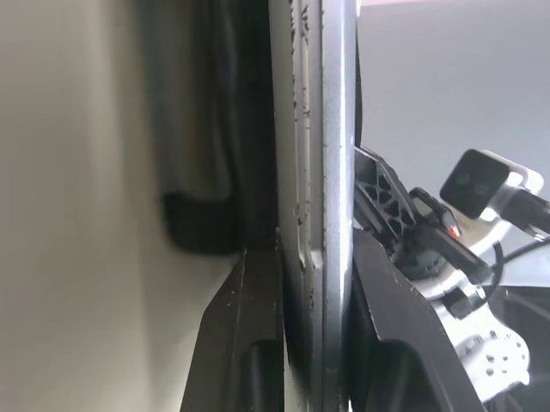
Estimate depth: pixel column 414, row 274. Report lengths in mm.
217 millimeters
Estimate depth: pixel column 311, row 372. Report lengths in mm.
67 millimeters
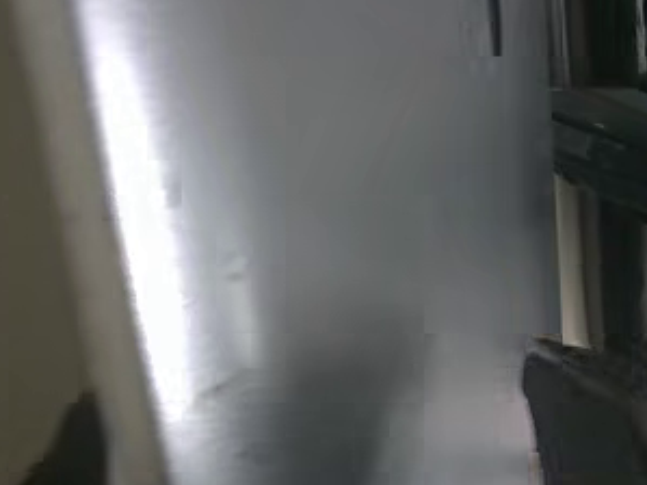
Estimate depth: pixel column 195, row 20. Report lengths in mm.
67 millimeters
Estimate depth: pixel column 83, row 154. Report lengths in mm.
60 millimeters
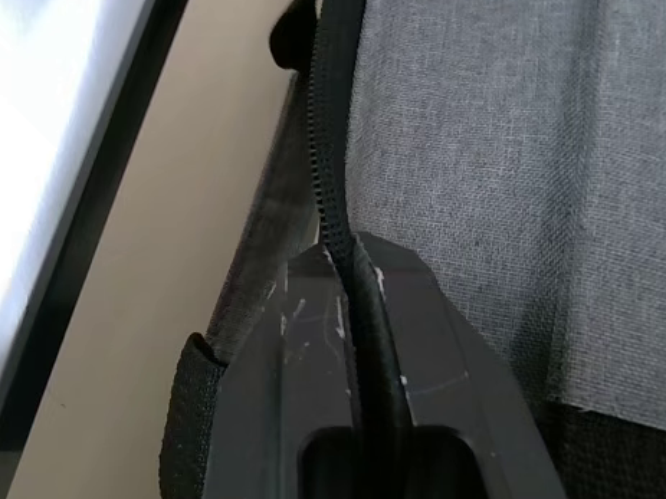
Estimate depth: pixel column 656, row 176. Report lengths in mm.
100 millimeters
Estimate depth: pixel column 535, row 207. Report lengths in mm.
105 millimeters
